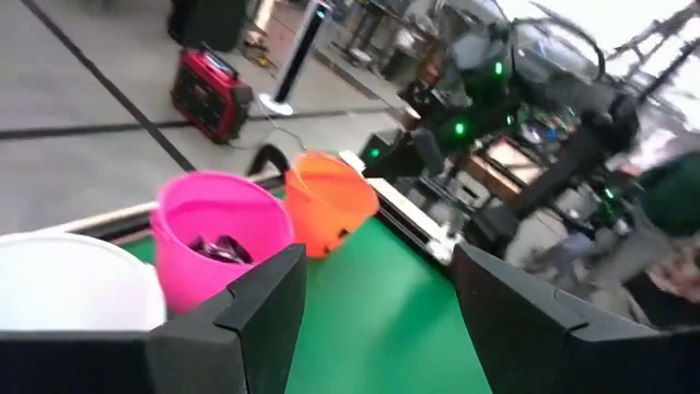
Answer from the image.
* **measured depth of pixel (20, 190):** 1.33 meters.
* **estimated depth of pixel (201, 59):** 2.10 meters.
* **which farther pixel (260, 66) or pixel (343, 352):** Pixel (260, 66).
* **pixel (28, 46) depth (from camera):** 2.01 meters.
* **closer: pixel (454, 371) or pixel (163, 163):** Pixel (454, 371).
